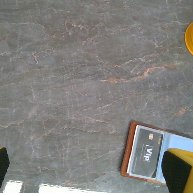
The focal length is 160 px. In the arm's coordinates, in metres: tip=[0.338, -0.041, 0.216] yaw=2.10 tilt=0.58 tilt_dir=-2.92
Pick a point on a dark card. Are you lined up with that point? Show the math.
Dark card: at (145, 153)
Spot straight below the gripper: (64, 126)
Gap right in the picture ≈ 0.154 m
Gap up in the picture ≈ -0.053 m
Picture right, in the arm's axes = (cos(yaw), sin(yaw)) = (cos(2.10), sin(2.10)) = (-0.505, 0.863)
Picture up, in the arm's axes = (-sin(yaw), cos(yaw)) = (-0.863, -0.505)
Move = gap right × picture right + gap up × picture up = 0.154 × (-0.505, 0.863) + (-0.053) × (-0.863, -0.505) = (-0.032, 0.160) m
Goal = tip + move = (0.338, -0.041) + (-0.032, 0.160) = (0.306, 0.119) m
Length of the move = √((-0.032)² + 0.160²) = 0.163 m
Lined up (within 0.02 m)? 0.163 ≥ 0.02, so no
